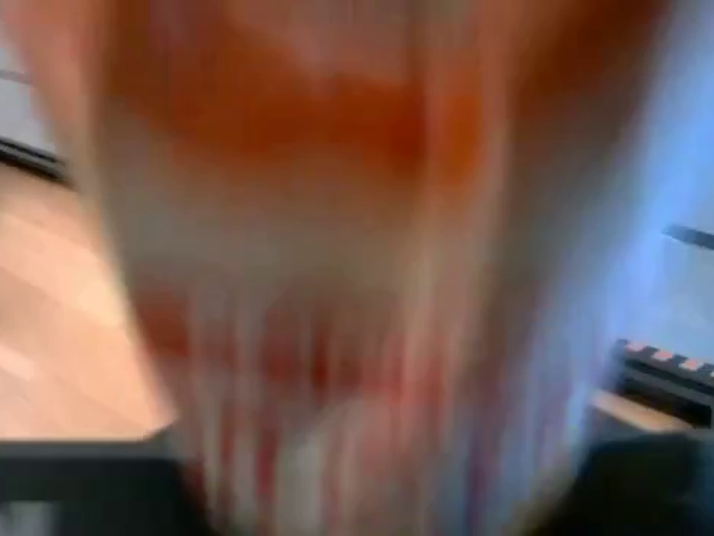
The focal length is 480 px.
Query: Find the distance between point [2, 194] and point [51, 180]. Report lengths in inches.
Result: 1.9 in
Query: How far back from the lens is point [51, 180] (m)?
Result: 0.450 m
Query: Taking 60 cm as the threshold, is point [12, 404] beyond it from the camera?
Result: No
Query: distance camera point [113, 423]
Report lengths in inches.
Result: 11.1 in
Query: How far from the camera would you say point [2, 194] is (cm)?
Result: 44.0 cm
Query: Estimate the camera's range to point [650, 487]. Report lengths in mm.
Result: 43 mm
